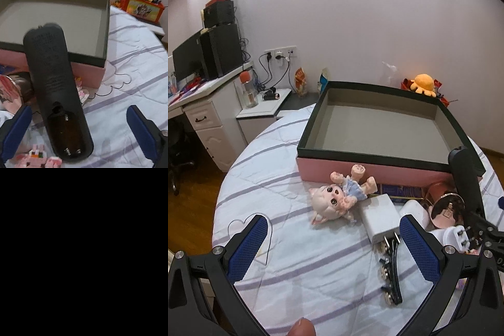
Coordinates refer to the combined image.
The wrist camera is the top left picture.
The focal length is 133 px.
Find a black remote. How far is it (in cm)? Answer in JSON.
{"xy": [55, 78], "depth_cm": 12.5}
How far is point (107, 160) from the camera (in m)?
0.125
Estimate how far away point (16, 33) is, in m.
0.238
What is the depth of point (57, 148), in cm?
12.1
